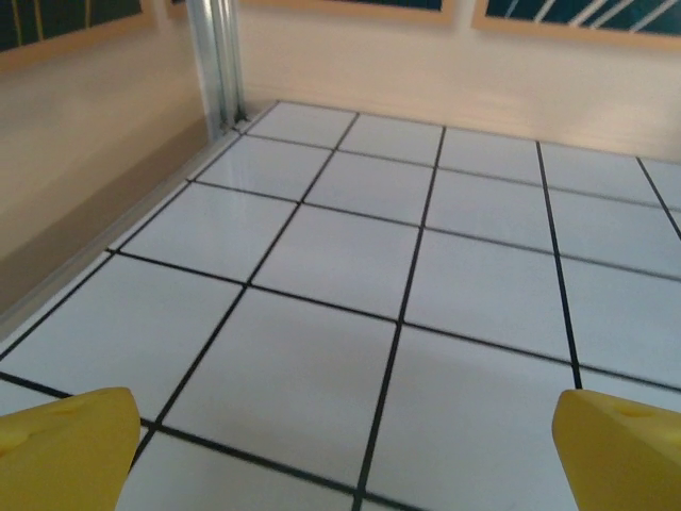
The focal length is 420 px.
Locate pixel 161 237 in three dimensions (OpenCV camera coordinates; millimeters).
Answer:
(-129, -15, 305)

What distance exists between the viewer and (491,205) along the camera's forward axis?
1.165ft

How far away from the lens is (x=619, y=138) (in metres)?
0.432

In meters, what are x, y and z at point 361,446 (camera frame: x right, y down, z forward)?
(0.011, 0.088, 0.195)

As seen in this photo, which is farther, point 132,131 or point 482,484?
point 132,131

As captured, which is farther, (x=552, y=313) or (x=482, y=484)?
(x=552, y=313)

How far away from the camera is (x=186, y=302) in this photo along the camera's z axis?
25.8 cm

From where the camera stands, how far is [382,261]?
0.970 feet

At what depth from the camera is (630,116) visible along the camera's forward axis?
0.416 m

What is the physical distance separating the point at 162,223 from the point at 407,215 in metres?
0.190

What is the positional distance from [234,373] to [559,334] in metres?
0.190

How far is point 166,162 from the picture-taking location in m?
0.425

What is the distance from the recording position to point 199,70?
46.1cm

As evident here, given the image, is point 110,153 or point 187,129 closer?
point 110,153

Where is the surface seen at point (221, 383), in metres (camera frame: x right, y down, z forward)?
(-0.060, 0.065, 0.217)

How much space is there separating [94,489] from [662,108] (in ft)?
1.710

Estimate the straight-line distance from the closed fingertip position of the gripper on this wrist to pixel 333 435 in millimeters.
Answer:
116

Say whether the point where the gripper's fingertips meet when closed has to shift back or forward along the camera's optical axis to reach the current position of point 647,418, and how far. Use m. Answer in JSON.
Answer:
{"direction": "back", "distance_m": 0.019}

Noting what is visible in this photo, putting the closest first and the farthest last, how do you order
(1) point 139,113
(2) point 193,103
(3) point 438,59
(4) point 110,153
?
(4) point 110,153, (1) point 139,113, (3) point 438,59, (2) point 193,103

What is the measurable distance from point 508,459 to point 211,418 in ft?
0.463

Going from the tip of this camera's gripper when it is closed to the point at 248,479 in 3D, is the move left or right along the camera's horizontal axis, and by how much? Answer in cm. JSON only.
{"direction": "left", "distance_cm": 4.1}

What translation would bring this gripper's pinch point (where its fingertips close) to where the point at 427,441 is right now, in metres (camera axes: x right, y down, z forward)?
(0.040, 0.052, 0.104)

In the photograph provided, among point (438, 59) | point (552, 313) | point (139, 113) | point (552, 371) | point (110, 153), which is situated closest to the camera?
point (552, 371)

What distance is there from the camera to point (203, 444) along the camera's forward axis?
193 mm

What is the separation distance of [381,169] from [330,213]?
3.45 inches

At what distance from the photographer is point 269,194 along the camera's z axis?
0.355m

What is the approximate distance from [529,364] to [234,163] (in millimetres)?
297
